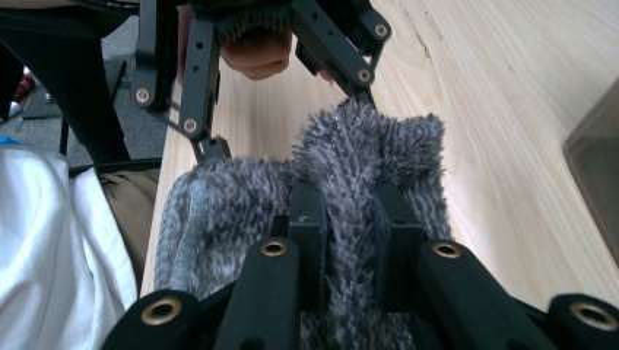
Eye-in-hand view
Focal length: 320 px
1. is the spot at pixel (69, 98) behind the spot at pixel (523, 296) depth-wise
Yes
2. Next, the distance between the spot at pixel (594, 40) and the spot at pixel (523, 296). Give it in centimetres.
~33.1 centimeters
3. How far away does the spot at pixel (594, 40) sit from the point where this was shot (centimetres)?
~35.6 centimeters
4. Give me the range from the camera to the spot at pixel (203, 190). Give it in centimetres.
~8.7 centimeters
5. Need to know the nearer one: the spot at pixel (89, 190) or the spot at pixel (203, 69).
The spot at pixel (203, 69)
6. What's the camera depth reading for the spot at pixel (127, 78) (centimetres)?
~128.3 centimeters
